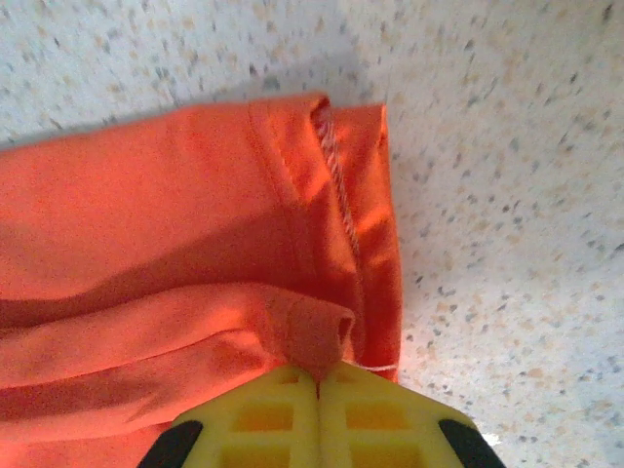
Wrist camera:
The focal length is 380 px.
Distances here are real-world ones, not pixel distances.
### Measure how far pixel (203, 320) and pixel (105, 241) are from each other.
~4.5 cm

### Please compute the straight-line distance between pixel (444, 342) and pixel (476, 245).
~3.2 cm

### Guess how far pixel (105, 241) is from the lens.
~13.0 cm

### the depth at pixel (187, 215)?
~12.4 cm

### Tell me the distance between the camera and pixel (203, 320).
~11.9 cm

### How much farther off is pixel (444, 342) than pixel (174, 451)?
~6.4 cm

